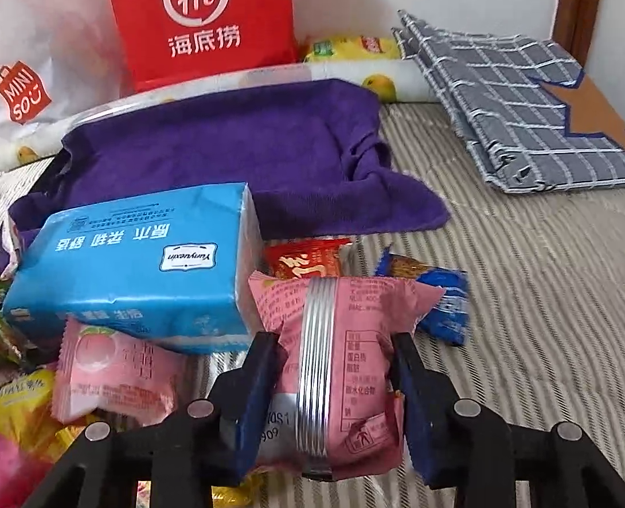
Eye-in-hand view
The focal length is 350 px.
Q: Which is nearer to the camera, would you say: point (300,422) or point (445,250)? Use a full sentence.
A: Comparing point (300,422) and point (445,250), the smaller distance from the camera belongs to point (300,422).
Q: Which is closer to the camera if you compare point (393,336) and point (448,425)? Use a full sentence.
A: In the depth comparison of point (393,336) and point (448,425), the closer one is point (448,425).
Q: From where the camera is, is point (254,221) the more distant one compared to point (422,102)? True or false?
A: False.
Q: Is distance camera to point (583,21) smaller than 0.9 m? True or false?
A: True.
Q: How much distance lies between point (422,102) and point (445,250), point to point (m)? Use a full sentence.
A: The segment joining point (422,102) and point (445,250) has a length of 0.249 m.
